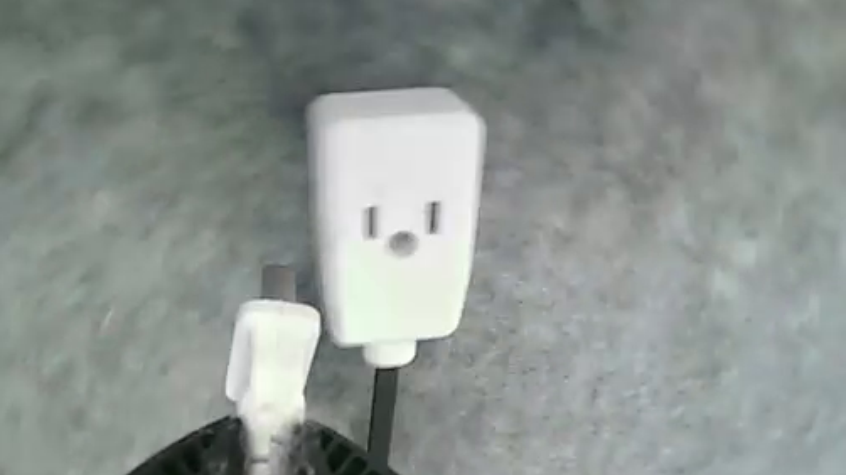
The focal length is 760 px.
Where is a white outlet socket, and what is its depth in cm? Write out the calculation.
Position in the image: (395, 219)
Opposite edges: (394, 90), (403, 345)
Size in the image = √((403 - 394)² + (345 - 90)²) = 255 px
Actual size ≈ 5.2 cm
Distance from the camera = focal length × actual size / size in the image = 760 × 5.2 / 255 = 15.5 cm
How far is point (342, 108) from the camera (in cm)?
14.8
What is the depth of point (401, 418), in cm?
19.8
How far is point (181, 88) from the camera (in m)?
0.151
